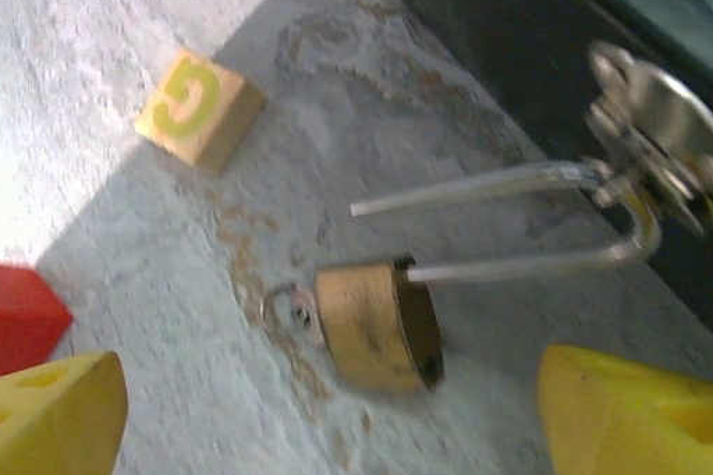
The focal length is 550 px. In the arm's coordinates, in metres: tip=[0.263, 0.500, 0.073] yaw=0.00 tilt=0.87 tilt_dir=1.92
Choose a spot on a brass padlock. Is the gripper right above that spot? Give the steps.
Brass padlock: pixel (362, 312)
Spot straight below the gripper: (385, 374)
Offset right in the picture ≈ -0.003 m
Offset up in the picture ≈ 0.013 m
Picture right, in the arm's axes = (cos(yaw), sin(yaw)) = (cos(0.00), sin(0.00)) = (1.000, 0.000)
Picture up, in the arm's axes = (-sin(yaw), cos(yaw)) = (0.000, 1.000)
Move = offset right × picture right + offset up × picture up = -0.003 × (1.000, 0.000) + 0.013 × (0.000, 1.000) = (-0.003, 0.013) m
Goal = tip + move = (0.263, 0.500) + (-0.003, 0.013) = (0.260, 0.513) m
Distance to move = √((-0.003)² + 0.013²) = 0.013 m
Lined up (within 0.02 m)? 0.013 < 0.02, so yes
